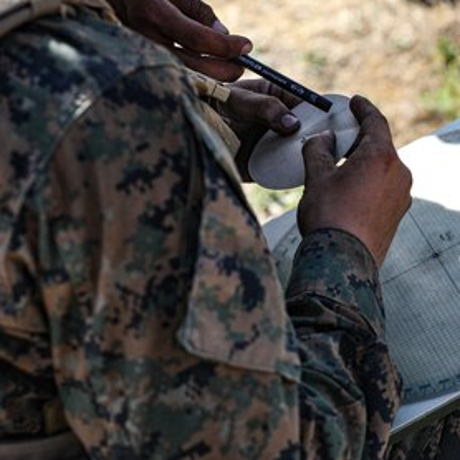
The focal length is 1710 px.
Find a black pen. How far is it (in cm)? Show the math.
Position in the image: (285, 83)
Opposite edges: (235, 58), (331, 106)
Size in pixels = sqrt((331 - 235)**2 + (106 - 58)**2) = 107 px
Real size ~ 9.0 cm
Depth = focal length * real size / size in pixels = 1710 * 9.0 / 107 = 143.8 cm
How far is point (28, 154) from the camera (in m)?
1.107
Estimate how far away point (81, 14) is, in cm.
116.4
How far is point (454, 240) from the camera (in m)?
1.458
